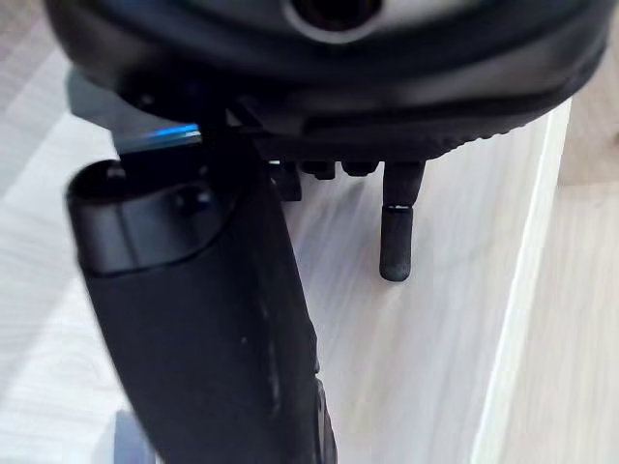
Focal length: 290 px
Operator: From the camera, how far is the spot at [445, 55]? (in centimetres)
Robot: 4.2 cm from the camera.
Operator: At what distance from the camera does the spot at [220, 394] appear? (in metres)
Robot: Approximately 0.047 m.
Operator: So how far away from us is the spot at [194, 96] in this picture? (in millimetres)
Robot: That's 48 mm.
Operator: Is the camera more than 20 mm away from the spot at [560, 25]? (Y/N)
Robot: Y
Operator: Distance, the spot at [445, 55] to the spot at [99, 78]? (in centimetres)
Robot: It comes to 5.6 cm.
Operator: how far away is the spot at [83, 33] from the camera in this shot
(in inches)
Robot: Estimated at 1.6 in.
